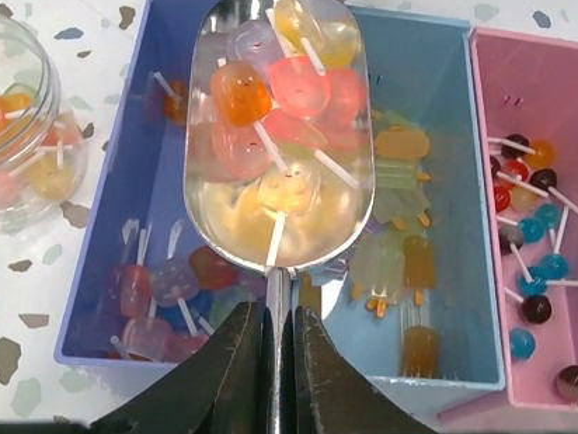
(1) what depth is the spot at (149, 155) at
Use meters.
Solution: 0.265 metres
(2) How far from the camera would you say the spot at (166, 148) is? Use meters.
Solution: 0.287 metres
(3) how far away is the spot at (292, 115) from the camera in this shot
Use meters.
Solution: 0.173 metres
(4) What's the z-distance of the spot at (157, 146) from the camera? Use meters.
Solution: 0.279 metres
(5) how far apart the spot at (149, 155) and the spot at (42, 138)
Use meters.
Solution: 0.048 metres
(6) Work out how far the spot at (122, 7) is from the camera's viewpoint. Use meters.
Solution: 0.339 metres
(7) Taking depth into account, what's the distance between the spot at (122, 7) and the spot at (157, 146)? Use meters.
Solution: 0.116 metres
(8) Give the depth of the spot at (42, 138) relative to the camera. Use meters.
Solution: 0.237 metres
